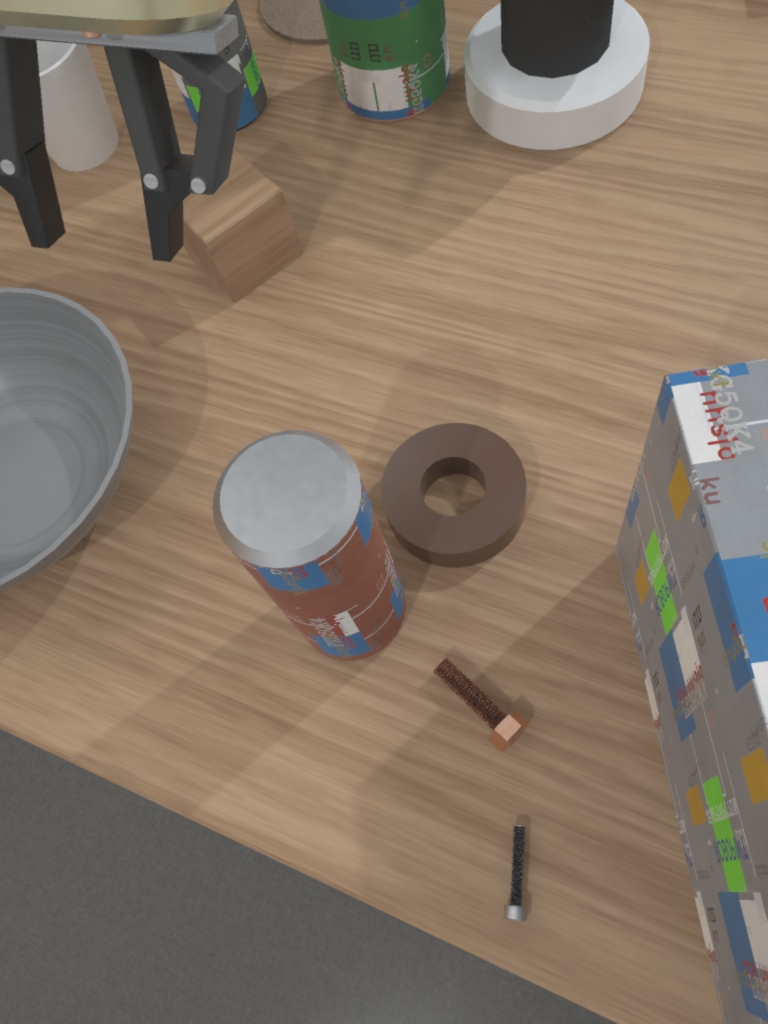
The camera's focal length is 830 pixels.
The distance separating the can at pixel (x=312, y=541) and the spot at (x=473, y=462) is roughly 15 centimeters.
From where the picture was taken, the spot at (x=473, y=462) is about 41 centimeters away.
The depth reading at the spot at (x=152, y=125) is 25 centimeters.
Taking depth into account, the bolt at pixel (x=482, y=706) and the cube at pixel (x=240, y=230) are 29 centimeters apart.
